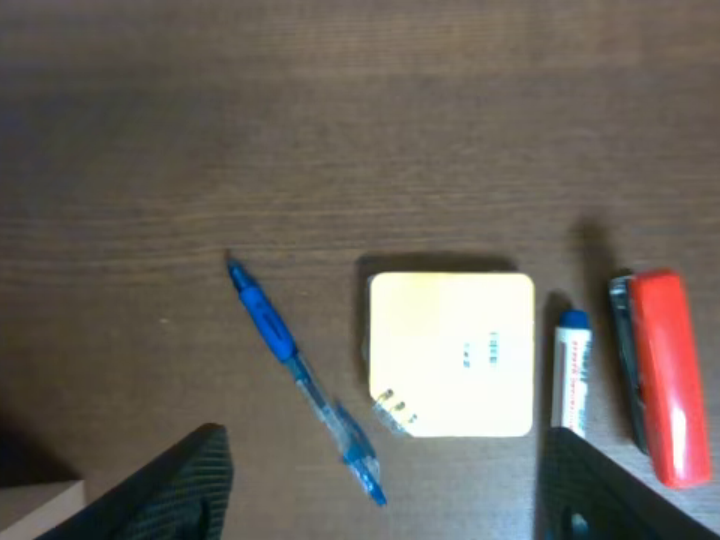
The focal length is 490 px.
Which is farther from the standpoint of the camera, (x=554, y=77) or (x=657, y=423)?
(x=554, y=77)

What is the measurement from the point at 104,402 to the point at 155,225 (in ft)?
0.315

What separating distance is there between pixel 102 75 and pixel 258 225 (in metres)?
0.116

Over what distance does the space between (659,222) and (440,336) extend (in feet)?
0.434

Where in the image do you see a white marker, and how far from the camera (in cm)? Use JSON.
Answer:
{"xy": [570, 369], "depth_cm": 23.3}

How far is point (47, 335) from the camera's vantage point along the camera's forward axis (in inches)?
10.32

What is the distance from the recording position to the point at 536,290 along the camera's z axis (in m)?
0.249

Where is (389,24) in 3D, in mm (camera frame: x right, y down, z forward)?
(16, -130, 256)

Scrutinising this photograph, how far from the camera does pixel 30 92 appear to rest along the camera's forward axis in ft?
0.871

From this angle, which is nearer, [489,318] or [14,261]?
[489,318]

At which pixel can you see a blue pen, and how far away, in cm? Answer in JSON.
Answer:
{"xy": [305, 377], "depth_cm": 25.1}

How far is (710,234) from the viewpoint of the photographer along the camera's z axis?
245 mm

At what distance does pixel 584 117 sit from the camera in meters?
0.250

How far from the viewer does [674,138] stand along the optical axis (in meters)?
0.247

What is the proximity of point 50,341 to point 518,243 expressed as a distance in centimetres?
25.0

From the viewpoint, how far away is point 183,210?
260 millimetres

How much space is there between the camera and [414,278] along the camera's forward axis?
9.35 inches

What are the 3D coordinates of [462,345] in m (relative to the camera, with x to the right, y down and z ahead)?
(0.050, 0.037, 0.235)
